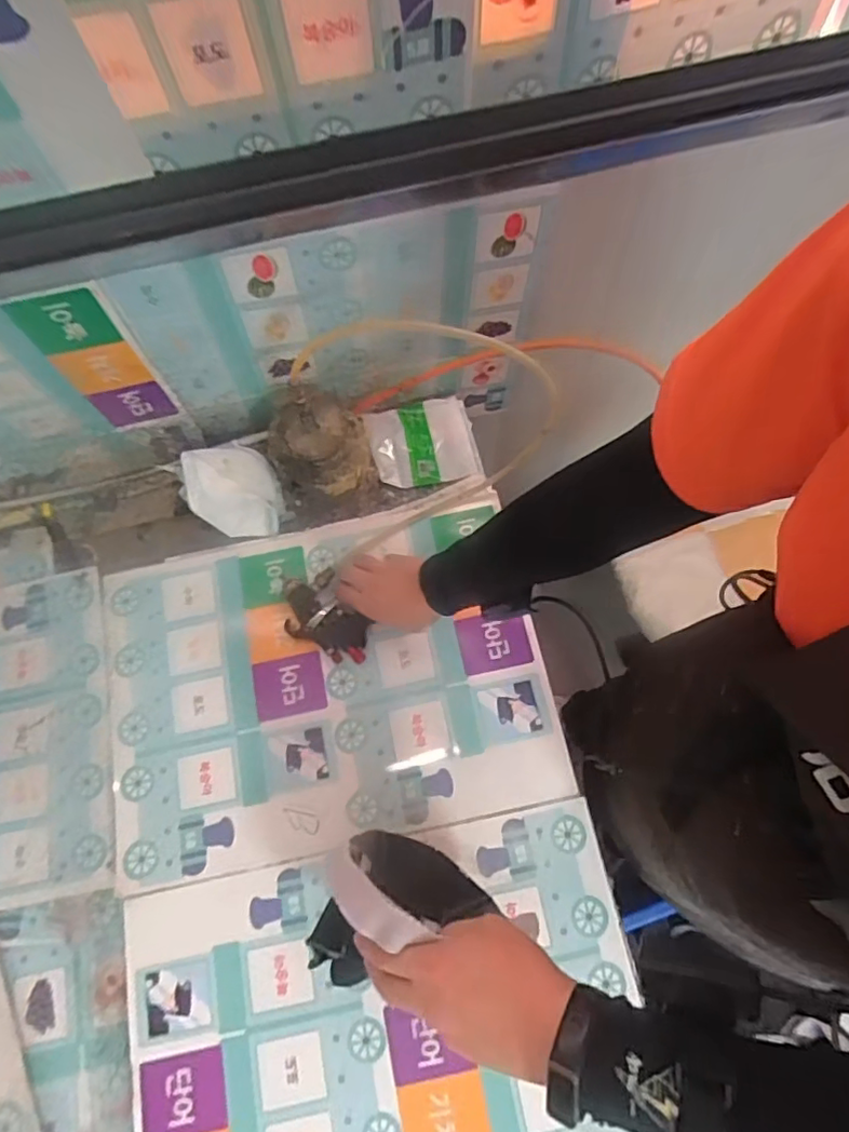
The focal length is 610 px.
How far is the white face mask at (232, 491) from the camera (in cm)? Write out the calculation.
Edges: (182, 491), (282, 491)
Physical size ≈ 13.3 cm
Apparent size = 282 - 182 = 100 px
Distance from the camera = focal length · physical size / apparent size = 610 · 13.3 / 100 = 81.1 cm
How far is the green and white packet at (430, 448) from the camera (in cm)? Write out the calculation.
Edges: (373, 457), (472, 431)
Physical size ≈ 14.4 cm
Apparent size = √((472 - 373)² + (457 - 431)²) = 102 px
Distance from the camera = focal length · physical size / apparent size = 610 · 14.4 / 102 = 86.1 cm
